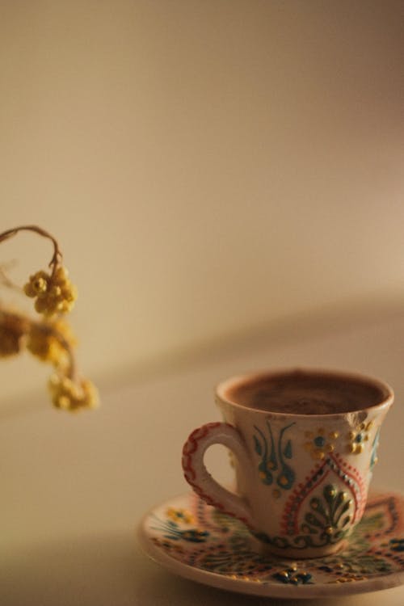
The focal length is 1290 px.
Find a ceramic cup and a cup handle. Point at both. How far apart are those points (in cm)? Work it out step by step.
Ceramic cup: at (294, 455), depth ≈ 46.1 cm
Cup handle: at (203, 473), depth ≈ 47.0 cm
Offset in the image plane ≈ 3.4 cm
Depth offset = 47.0 − 46.1 = 0.9 cm
Total distance = √(offset in the image plane² + depth offset²) = √(3.4² + 0.9²) = 3.5 cm
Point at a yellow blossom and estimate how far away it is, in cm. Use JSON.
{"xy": [52, 292], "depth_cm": 40.6}
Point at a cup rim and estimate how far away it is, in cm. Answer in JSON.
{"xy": [305, 371], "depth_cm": 52.2}
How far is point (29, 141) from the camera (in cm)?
66.2
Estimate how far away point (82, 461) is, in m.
0.588
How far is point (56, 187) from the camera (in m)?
0.680
